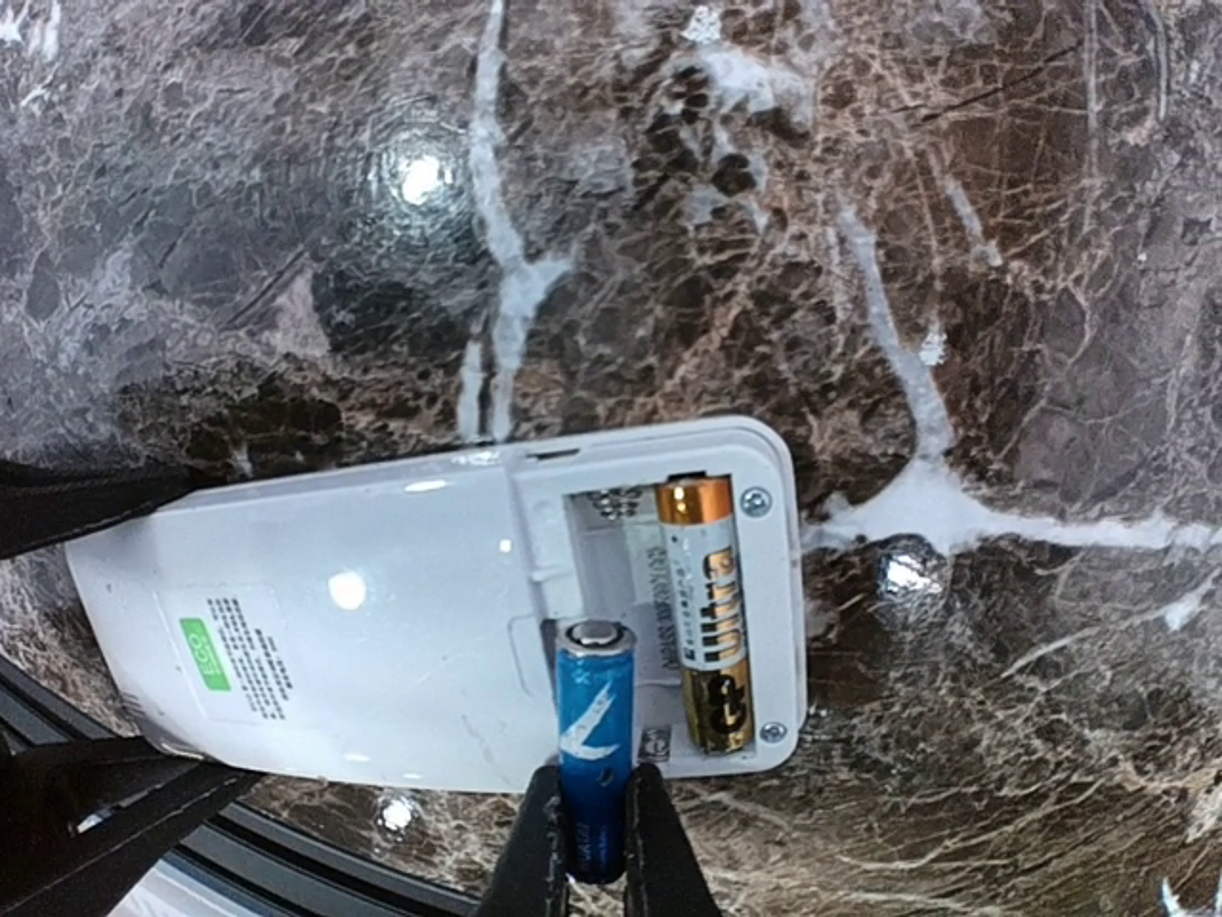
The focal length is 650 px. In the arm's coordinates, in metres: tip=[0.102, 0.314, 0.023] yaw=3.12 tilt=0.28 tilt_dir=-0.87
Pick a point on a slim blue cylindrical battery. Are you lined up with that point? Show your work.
Slim blue cylindrical battery: at (596, 650)
Spot straight below the gripper: (595, 791)
Offset right in the image ≈ 0.001 m
Offset up in the image ≈ 0.032 m
Image right, in the arm's axes = (cos(yaw), sin(yaw)) = (cos(3.12), sin(3.12)) = (-1.000, 0.022)
Image up, in the arm's axes = (-sin(yaw), cos(yaw)) = (-0.022, -1.000)
Move = offset right * image right + offset up * image up = 0.001 * (-1.000, 0.022) + 0.032 * (-0.022, -1.000) = (-0.002, -0.032) m
New position = tip + move = (0.102, 0.314) + (-0.002, -0.032) = (0.100, 0.282) m
Length of the move = sqrt((-0.002)^2 + (-0.032)^2) = 0.032 m
Lined up (within 0.02 m)? 0.032 >= 0.02, so no
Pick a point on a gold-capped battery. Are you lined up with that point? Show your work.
Gold-capped battery: at (694, 505)
Spot straight below the gripper: (595, 791)
Offset right in the image ≈ 0.012 m
Offset up in the image ≈ 0.048 m
Image right, in the arm's axes = (cos(yaw), sin(yaw)) = (cos(3.12), sin(3.12)) = (-1.000, 0.022)
Image up, in the arm's axes = (-sin(yaw), cos(yaw)) = (-0.022, -1.000)
Move = offset right * image right + offset up * image up = 0.012 * (-1.000, 0.022) + 0.048 * (-0.022, -1.000) = (-0.013, -0.048) m
New position = tip + move = (0.102, 0.314) + (-0.013, -0.048) = (0.089, 0.266) m
Length of the move = sqrt((-0.013)^2 + (-0.048)^2) = 0.050 m
Lined up (within 0.02 m)? 0.050 >= 0.02, so no
